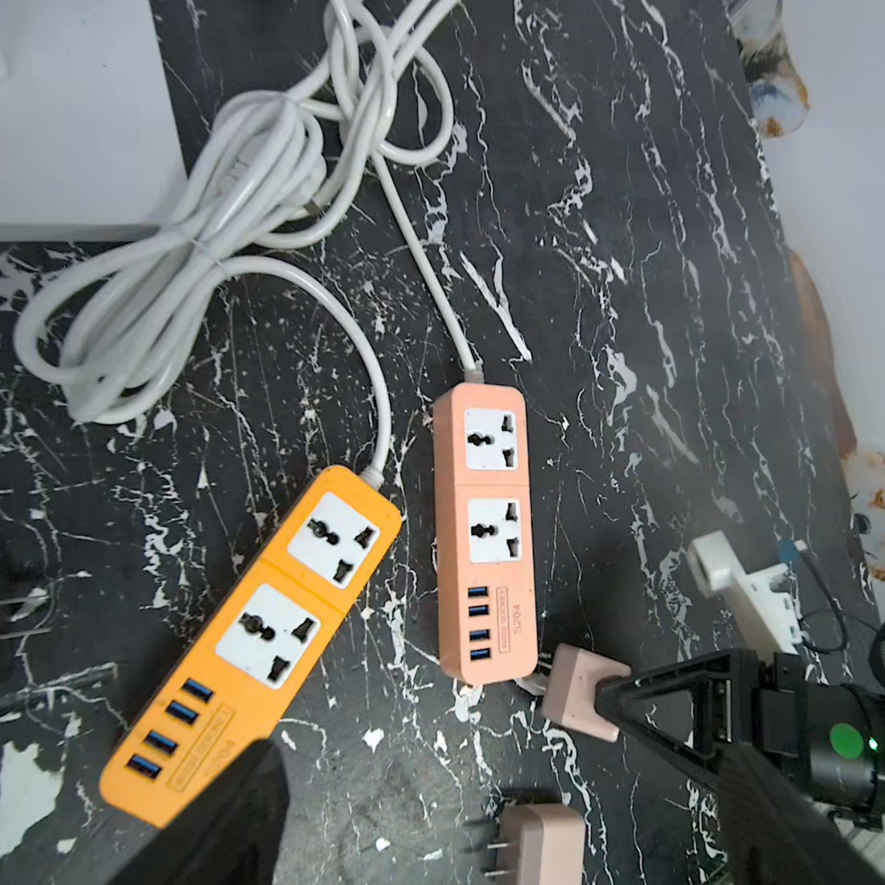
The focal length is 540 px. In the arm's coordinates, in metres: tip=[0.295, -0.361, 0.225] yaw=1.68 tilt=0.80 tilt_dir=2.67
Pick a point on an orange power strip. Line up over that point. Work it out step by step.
Orange power strip: pixel (255, 641)
Going straight down, the gripper lands at: (315, 653)
Offset right in the image ~ -0.027 m
Offset up in the image ~ 0.006 m
Image right, in the arm's axes = (cos(yaw), sin(yaw)) = (cos(1.68), sin(1.68)) = (-0.109, 0.994)
Image up, in the arm's axes = (-sin(yaw), cos(yaw)) = (-0.994, -0.109)
Move = offset right * image right + offset up * image up = -0.027 * (-0.109, 0.994) + 0.006 * (-0.994, -0.109) = (-0.003, -0.027) m
Target = tip + move = (0.295, -0.361) + (-0.003, -0.027) = (0.292, -0.388) m
Distance to move = sqrt((-0.003)**2 + (-0.027)**2) = 0.027 m
Lined up already (within 0.02 m)? 0.027 >= 0.02, so no
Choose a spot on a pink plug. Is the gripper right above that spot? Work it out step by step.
Pink plug: pixel (581, 692)
Going straight down, the gripper lands at: (315, 653)
Offset right in the image ~ 0.148 m
Offset up in the image ~ -0.029 m
Image right, in the arm's axes = (cos(yaw), sin(yaw)) = (cos(1.68), sin(1.68)) = (-0.109, 0.994)
Image up, in the arm's axes = (-sin(yaw), cos(yaw)) = (-0.994, -0.109)
Move = offset right * image right + offset up * image up = 0.148 * (-0.109, 0.994) + (-0.029) * (-0.994, -0.109) = (0.013, 0.150) m
Target = tip + move = (0.295, -0.361) + (0.013, 0.150) = (0.308, -0.211) m
Distance to move = sqrt(0.013**2 + 0.150**2) = 0.151 m
Lined up (within 0.02 m)? 0.151 >= 0.02, so no
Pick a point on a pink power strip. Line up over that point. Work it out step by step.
Pink power strip: pixel (483, 534)
Going straight down, the gripper lands at: (315, 653)
Offset right in the image ~ 0.086 m
Offset up in the image ~ 0.054 m
Image right, in the arm's axes = (cos(yaw), sin(yaw)) = (cos(1.68), sin(1.68)) = (-0.109, 0.994)
Image up, in the arm's axes = (-sin(yaw), cos(yaw)) = (-0.994, -0.109)
Move = offset right * image right + offset up * image up = 0.086 * (-0.109, 0.994) + 0.054 * (-0.994, -0.109) = (-0.063, 0.080) m
Target = tip + move = (0.295, -0.361) + (-0.063, 0.080) = (0.232, -0.281) m
Distance to move = sqrt((-0.063)**2 + 0.080**2) = 0.102 m
Lined up already (within 0.02 m)? 0.102 >= 0.02, so no
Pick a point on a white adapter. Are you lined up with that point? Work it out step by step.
White adapter: pixel (543, 854)
Going straight down, the gripper lands at: (315, 653)
Offset right in the image ~ 0.128 m
Offset up in the image ~ -0.110 m
Image right, in the arm's axes = (cos(yaw), sin(yaw)) = (cos(1.68), sin(1.68)) = (-0.109, 0.994)
Image up, in the arm's axes = (-sin(yaw), cos(yaw)) = (-0.994, -0.109)
Move = offset right * image right + offset up * image up = 0.128 * (-0.109, 0.994) + (-0.110) * (-0.994, -0.109) = (0.095, 0.139) m
Target = tip + move = (0.295, -0.361) + (0.095, 0.139) = (0.390, -0.222) m
Distance to move = sqrt(0.095**2 + 0.139**2) = 0.168 m
Lined up (within 0.02 m)? 0.168 >= 0.02, so no
